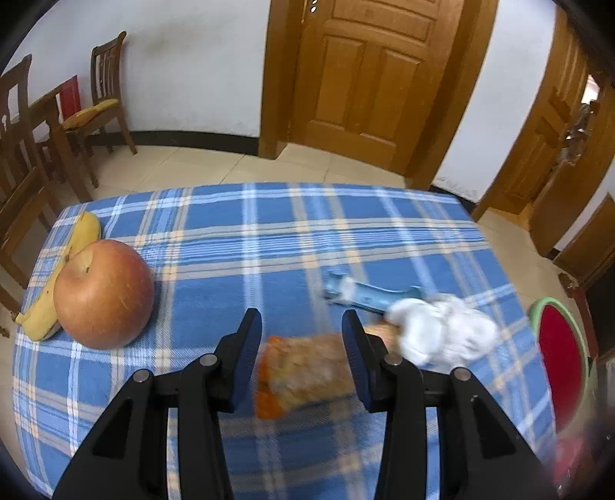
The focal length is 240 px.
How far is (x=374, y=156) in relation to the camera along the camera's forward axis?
1327 mm

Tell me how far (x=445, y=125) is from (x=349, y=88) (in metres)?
0.551

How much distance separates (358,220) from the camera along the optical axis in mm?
226

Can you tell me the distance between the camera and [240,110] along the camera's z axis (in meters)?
1.059

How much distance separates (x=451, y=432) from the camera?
47 millimetres

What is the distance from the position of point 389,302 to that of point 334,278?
4.6 centimetres

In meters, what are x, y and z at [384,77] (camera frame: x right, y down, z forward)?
(0.424, -0.936, 0.940)

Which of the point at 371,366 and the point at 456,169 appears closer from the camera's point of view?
the point at 371,366

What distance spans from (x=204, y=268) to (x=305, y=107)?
1.348 meters

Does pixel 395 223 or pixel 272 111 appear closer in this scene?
pixel 395 223

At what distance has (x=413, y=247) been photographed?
0.708 ft

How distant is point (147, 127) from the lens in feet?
3.885

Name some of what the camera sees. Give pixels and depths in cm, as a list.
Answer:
- crumpled tissue (442, 333): 12.2 cm
- orange snack wrapper (304, 375): 11.9 cm

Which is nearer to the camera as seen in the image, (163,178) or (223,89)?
(223,89)

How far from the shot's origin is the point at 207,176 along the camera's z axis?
1.130m

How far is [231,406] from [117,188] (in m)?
1.511

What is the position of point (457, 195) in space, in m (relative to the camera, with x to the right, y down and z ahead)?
(0.887, -0.345, 1.131)

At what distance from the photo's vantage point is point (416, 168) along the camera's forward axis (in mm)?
1167
